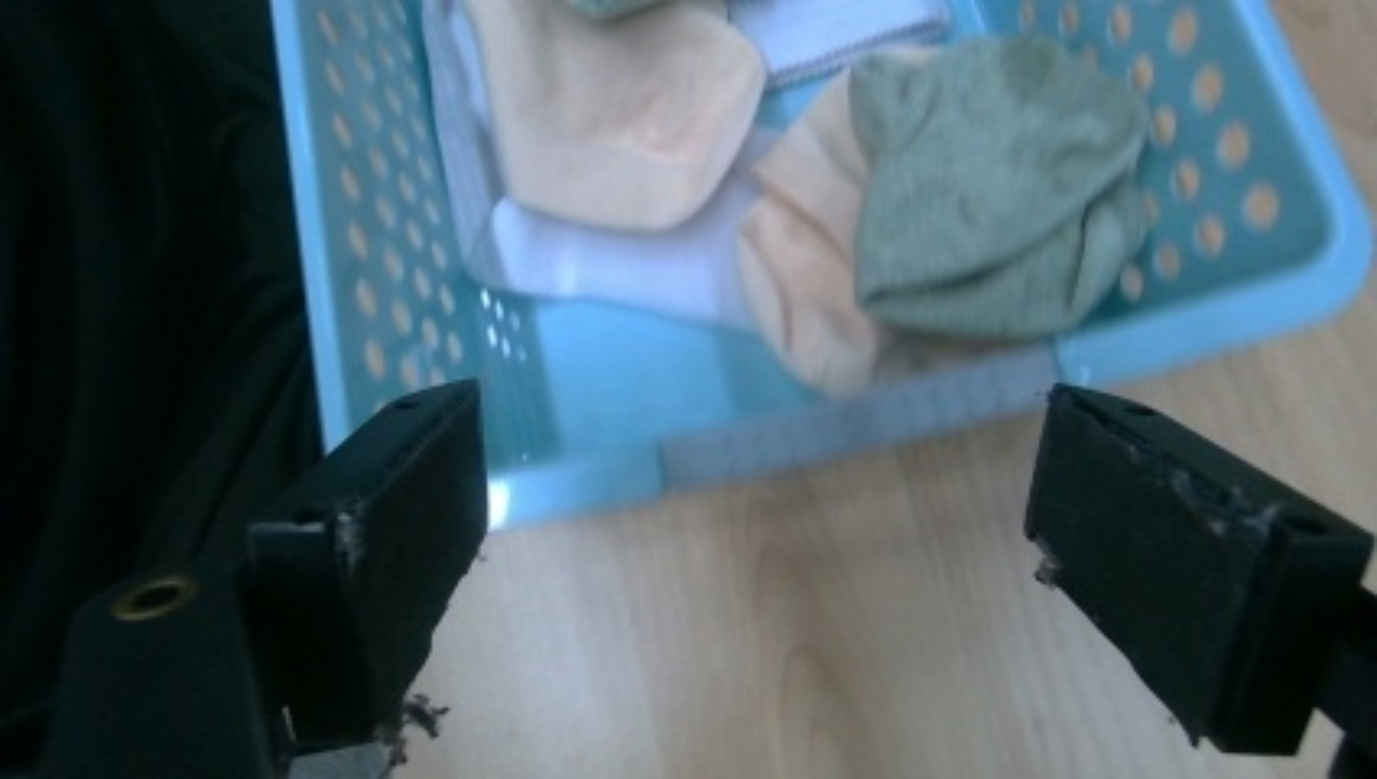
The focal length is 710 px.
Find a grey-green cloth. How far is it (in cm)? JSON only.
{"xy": [1001, 131], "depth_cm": 18.9}
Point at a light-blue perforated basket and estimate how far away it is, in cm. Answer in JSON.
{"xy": [644, 404], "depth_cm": 22.3}
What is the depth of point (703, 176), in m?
0.218
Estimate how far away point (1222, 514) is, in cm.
6.4
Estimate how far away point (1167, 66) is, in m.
0.169
